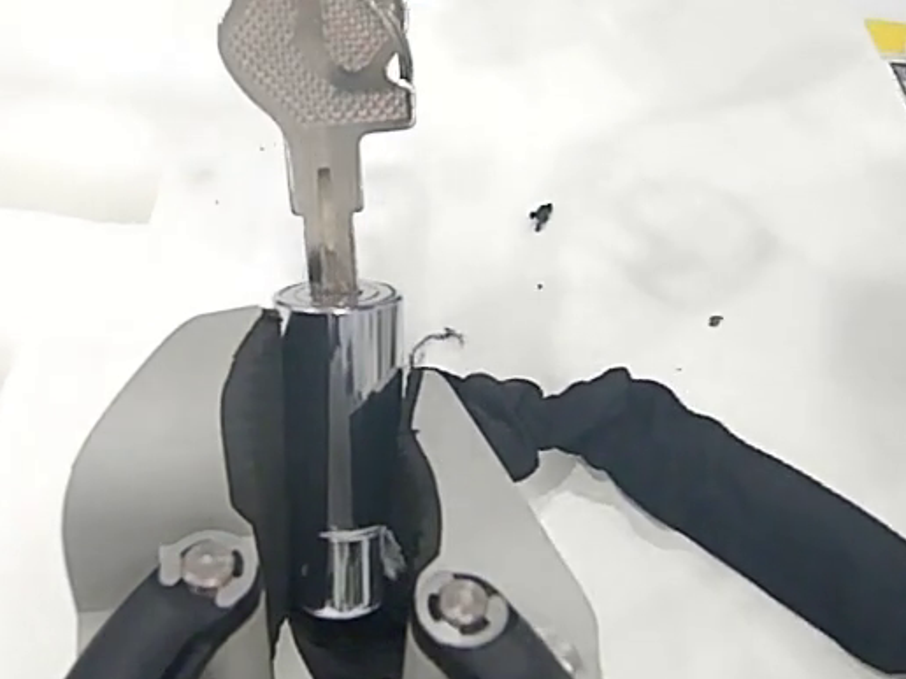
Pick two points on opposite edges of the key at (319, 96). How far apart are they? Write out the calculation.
True size ~ 2.0 cm
Edges: (255, 104), (410, 85)
Size in pixels = sqrt((410 - 255)**2 + (104 - 85)**2) = 156 px
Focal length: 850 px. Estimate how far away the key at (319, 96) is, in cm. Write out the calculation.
Distance from the camera = focal length * true size / size in pixels = 850 * 2.0 / 156 = 10.9 cm
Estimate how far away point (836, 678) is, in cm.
22.3
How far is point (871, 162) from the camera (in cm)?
36.1
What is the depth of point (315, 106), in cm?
10.5
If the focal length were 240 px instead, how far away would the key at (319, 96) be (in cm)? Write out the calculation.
Distance from the camera = focal length * true size / size in pixels = 240 * 2.0 / 156 = 3.1 cm
